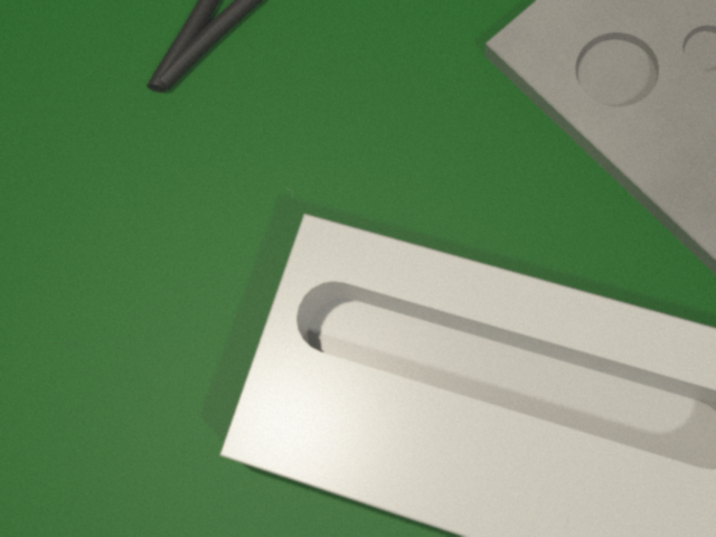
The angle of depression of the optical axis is 73°.
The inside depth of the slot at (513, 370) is 2.2 cm.
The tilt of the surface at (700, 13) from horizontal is 0°.
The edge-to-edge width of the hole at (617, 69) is 2.7 cm.
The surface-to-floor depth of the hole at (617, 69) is 0.5 cm.
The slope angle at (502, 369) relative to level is 0°.
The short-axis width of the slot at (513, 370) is 2.2 cm.
